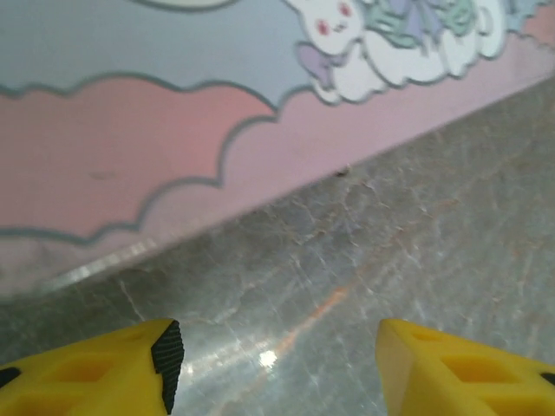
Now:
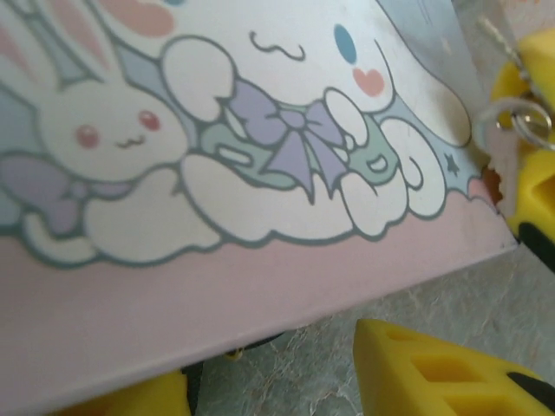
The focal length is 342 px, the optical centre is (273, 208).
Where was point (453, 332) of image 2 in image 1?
[465, 170]
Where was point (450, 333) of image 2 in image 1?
[462, 170]
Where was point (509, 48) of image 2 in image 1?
out of view
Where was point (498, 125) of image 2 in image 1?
out of view
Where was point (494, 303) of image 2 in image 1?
[506, 159]
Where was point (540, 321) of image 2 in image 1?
[542, 186]
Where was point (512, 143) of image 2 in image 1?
out of view
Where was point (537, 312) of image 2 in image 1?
[542, 178]
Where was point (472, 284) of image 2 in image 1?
[490, 138]
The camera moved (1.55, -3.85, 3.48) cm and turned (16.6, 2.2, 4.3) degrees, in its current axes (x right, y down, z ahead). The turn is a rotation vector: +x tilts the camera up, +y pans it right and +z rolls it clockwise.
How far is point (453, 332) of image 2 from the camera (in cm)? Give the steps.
Match in image 1: (465, 170)
Lens distortion: small
Without the rotation = (465, 170) rotated by (-16.6, -2.2, -4.3) degrees = (449, 256)
Parallax in y = 256 - 332 = -76 px
Pixels from centre = 256 - 208 = 48 px
Depth = (focal length · move down - pixels from centre · move ahead) / parallax = (342 · (-3.85) - 48 · 3.48) / (-76) = (-1316.7 - 167.04) / (-76) = -1483.74 / (-76) = 19.5 cm
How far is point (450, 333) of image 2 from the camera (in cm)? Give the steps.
Match in image 1: (462, 170)
Lens distortion: small
Without the rotation = (462, 170) rotated by (-16.6, -2.2, -4.3) degrees = (446, 256)
Parallax in y = 256 - 333 = -77 px
Pixels from centre = 256 - 208 = 48 px
Depth = (focal length · move down - pixels from centre · move ahead) / parallax = (342 · (-3.85) - 48 · 3.48) / (-77) = (-1316.7 - 167.04) / (-77) = -1483.74 / (-77) = 19.3 cm
